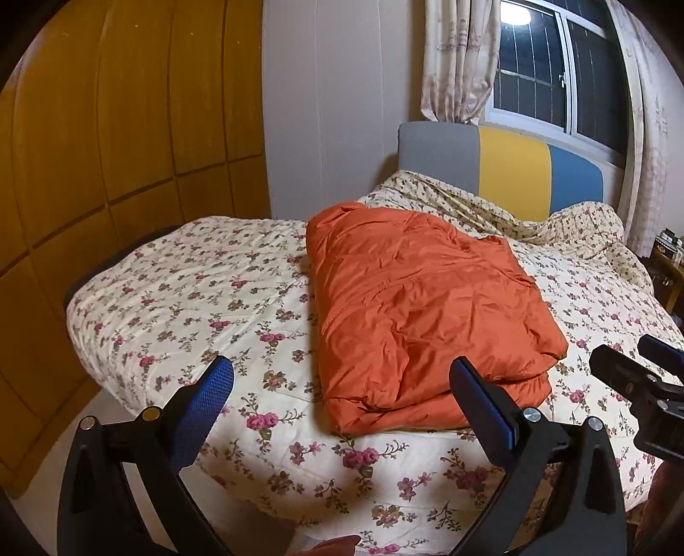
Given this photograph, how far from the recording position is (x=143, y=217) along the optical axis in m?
0.880

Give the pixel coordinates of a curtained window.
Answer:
(556, 64)

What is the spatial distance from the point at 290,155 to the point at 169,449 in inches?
71.01

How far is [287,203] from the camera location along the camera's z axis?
1783 mm

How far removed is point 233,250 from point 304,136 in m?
1.258

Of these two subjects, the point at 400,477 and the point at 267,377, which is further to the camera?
the point at 267,377

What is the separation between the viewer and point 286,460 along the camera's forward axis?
194mm

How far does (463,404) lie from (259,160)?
1.830 meters

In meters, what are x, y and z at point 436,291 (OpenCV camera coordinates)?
(0.083, 0.005, 0.222)

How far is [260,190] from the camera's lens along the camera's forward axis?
166.2 cm

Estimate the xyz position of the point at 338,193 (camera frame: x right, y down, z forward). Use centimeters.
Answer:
(-1.8, -59.0, 161.7)

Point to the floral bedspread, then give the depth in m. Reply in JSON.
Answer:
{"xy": [193, 291], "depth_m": 0.429}

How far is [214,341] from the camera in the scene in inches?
12.32

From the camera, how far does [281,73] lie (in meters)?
1.272

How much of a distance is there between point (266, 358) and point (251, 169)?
1.575m

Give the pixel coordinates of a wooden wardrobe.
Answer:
[107, 128]

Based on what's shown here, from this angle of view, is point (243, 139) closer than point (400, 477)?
No

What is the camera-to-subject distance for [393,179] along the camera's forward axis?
1.107 m

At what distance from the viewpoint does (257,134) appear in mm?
1474

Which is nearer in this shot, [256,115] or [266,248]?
[266,248]

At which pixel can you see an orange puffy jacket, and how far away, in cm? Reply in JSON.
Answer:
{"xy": [419, 308], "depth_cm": 21.7}
